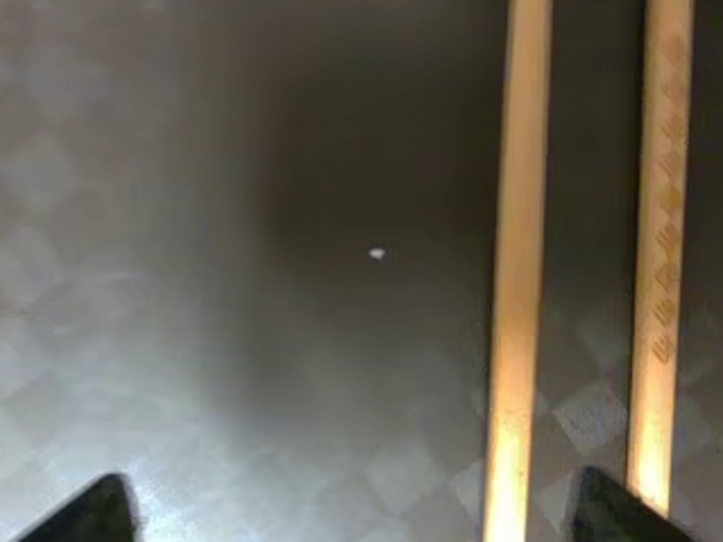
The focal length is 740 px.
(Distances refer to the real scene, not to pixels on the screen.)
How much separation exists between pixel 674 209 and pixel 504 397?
0.163ft

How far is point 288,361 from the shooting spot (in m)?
0.144

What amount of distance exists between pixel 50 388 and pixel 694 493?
13.0 centimetres

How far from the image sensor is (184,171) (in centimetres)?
14.1

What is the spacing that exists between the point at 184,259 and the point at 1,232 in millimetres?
35

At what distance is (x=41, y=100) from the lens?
0.138m

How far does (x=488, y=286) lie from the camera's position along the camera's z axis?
0.147 m

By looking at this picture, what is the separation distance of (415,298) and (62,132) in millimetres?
75

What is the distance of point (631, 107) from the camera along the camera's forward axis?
0.147m

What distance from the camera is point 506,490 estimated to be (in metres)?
0.140

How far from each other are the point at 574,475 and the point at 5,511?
0.112 metres

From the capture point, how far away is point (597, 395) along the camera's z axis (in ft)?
0.489

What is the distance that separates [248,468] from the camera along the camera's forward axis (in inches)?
5.68

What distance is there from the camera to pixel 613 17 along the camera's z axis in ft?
0.479

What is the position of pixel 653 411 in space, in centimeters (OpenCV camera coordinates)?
(5.8, 2.8, 14.7)

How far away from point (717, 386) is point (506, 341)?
4.7 cm

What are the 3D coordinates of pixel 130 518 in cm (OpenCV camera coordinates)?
(-3.0, 3.2, 9.4)

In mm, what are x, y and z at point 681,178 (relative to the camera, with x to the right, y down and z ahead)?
(62, -18, 145)
